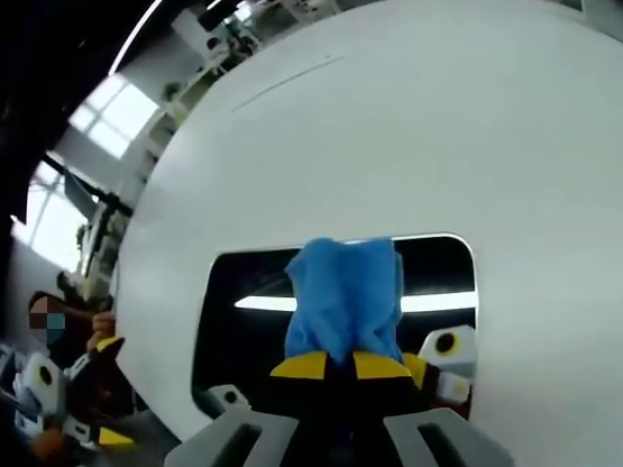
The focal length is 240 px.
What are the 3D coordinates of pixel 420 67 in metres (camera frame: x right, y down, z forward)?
(0.131, -0.212, 0.222)

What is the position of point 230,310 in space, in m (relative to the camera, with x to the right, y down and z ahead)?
(-0.073, 0.067, 0.196)

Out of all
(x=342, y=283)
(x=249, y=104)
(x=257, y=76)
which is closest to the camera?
(x=342, y=283)

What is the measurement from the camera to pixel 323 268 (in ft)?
0.39

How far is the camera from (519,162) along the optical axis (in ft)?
0.39

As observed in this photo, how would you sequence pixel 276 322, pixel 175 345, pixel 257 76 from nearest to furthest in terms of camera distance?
pixel 276 322, pixel 175 345, pixel 257 76

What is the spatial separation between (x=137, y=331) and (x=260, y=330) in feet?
1.04

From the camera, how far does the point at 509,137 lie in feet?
0.43

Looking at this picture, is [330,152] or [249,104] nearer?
[330,152]

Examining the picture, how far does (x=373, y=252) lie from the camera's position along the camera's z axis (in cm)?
12.4

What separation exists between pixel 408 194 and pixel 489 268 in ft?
0.26

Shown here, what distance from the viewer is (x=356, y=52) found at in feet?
1.06

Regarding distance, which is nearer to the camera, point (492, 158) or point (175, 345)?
point (492, 158)

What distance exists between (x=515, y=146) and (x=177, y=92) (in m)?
4.62

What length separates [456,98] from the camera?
17.4cm

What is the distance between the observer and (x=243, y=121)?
39.3 cm

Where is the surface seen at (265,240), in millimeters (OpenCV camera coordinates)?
(-42, 6, 215)

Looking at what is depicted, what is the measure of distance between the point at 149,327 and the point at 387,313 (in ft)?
1.16

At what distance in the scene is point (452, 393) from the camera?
0.275ft

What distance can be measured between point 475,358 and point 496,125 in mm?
183

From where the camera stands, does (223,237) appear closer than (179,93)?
Yes

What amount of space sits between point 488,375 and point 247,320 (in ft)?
0.58

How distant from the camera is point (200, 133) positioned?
54.2cm
